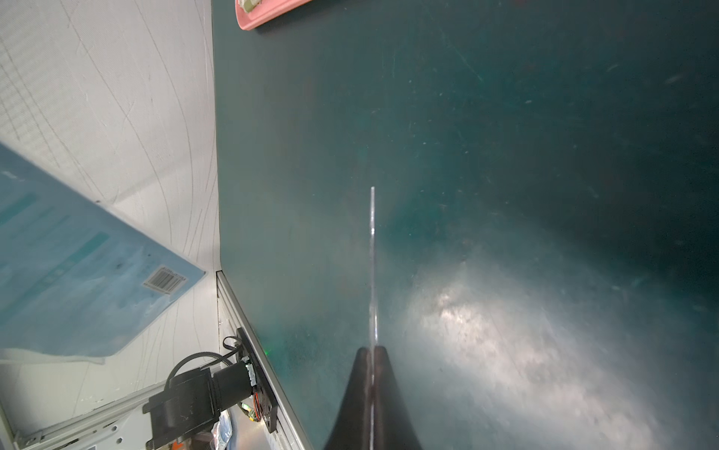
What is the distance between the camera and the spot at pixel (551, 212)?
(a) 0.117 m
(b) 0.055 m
a
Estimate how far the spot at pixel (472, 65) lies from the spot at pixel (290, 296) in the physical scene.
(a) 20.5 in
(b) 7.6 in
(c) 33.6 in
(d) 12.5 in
d
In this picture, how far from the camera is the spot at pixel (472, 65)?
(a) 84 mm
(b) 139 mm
b
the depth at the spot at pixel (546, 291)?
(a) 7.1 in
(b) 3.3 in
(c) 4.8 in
c
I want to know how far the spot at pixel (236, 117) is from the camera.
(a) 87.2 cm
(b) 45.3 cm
b
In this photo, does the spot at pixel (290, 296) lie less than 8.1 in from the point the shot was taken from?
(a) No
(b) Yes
a
